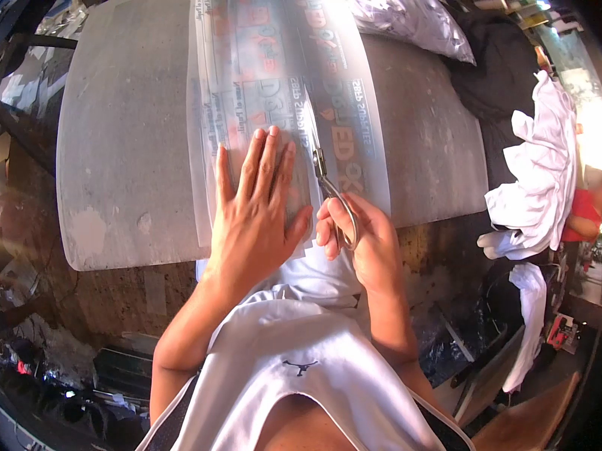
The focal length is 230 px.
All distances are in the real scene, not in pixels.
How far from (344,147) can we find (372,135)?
4.9cm

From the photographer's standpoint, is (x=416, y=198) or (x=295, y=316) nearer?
(x=416, y=198)

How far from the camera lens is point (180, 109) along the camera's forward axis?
252 mm

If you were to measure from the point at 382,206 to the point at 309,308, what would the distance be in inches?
9.51

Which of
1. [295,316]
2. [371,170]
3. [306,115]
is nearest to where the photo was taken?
[306,115]

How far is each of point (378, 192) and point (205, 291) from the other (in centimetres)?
27.1

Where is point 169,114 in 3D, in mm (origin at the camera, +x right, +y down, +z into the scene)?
(-174, -150, 249)

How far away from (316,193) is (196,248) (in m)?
0.175

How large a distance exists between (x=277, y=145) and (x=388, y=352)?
37.6cm

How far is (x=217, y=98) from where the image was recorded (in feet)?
0.864

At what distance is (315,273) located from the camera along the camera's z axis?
496 mm

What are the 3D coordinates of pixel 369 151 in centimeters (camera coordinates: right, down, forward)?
(10.2, -10.8, 32.0)

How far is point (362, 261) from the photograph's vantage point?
0.253m

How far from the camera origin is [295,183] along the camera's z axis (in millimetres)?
305

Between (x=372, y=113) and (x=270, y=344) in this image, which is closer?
(x=372, y=113)

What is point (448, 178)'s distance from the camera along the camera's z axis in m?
0.369

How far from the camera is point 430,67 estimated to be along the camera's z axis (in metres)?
0.348

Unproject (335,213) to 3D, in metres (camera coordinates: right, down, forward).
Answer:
(0.038, -0.013, 0.254)

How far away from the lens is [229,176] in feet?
0.900

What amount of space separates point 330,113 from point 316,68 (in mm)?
78

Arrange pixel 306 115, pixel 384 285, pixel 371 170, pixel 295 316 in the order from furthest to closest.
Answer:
pixel 295 316
pixel 371 170
pixel 306 115
pixel 384 285

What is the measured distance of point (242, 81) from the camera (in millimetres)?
268

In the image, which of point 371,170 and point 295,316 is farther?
point 295,316
